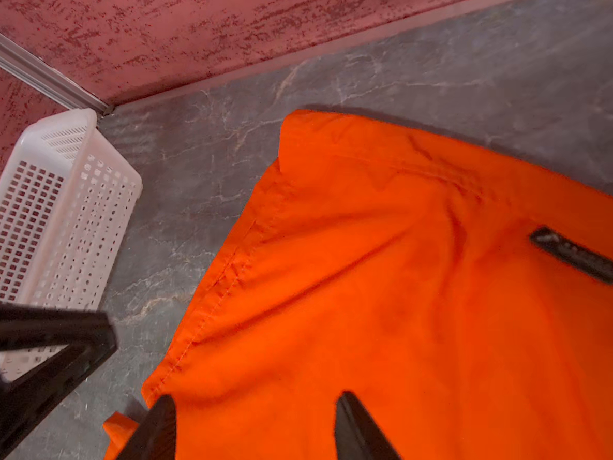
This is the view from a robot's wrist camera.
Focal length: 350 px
Question: I need to know: is point (299, 195) nearer the camera than point (546, 237) is? Write 1 for yes and 0 for no.
Answer: 0

Question: does point (325, 21) sit closer to the lens than point (150, 42) does
Write 1 for yes and 0 for no.
Answer: 1

Question: Is point (212, 34) set back farther from the camera than point (327, 179)? Write 1 for yes and 0 for no.
Answer: 1

